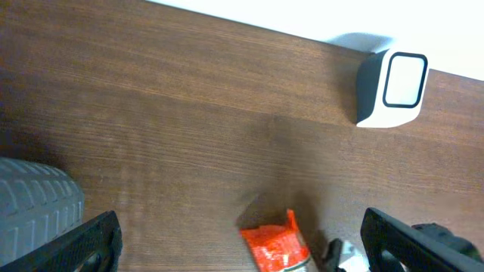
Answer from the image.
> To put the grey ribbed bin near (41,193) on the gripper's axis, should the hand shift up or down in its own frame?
down
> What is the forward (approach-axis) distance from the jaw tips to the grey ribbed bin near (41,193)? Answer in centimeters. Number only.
11.3
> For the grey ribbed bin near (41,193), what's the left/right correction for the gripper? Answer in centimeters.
left: 19.2
